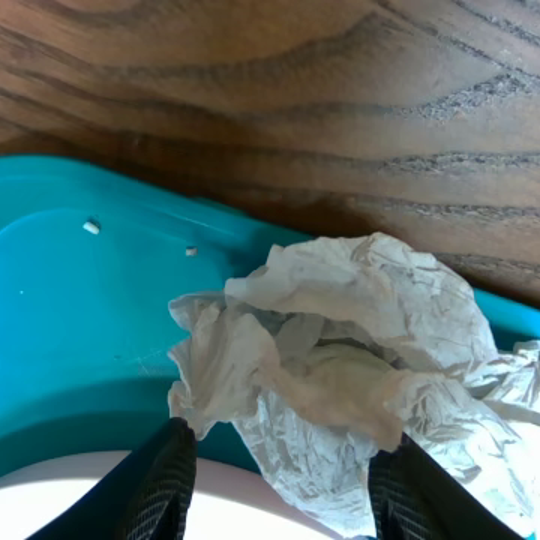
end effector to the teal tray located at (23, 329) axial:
4.2 cm
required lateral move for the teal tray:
left
